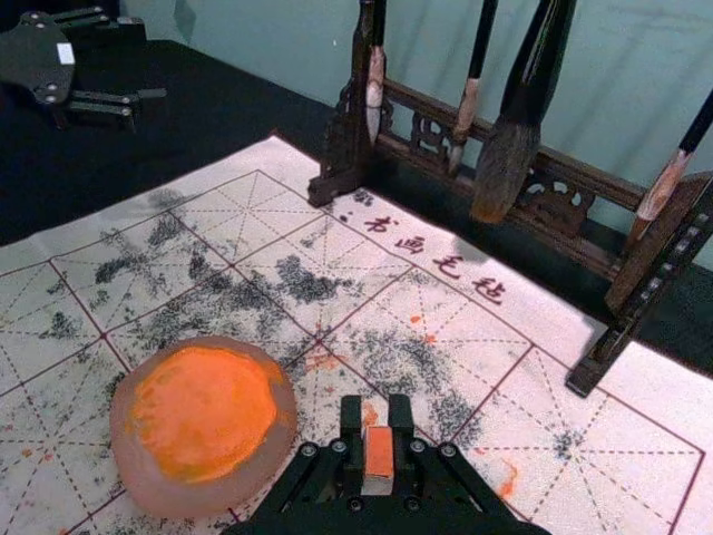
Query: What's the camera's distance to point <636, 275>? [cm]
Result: approximately 24.3 cm
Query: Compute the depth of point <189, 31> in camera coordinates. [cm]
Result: approximately 68.3 cm
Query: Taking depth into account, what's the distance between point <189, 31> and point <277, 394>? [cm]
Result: approximately 66.2 cm
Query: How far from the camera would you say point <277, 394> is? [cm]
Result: approximately 23.7 cm
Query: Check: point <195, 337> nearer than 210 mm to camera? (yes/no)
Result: no
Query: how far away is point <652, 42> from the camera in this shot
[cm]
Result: approximately 30.2 cm
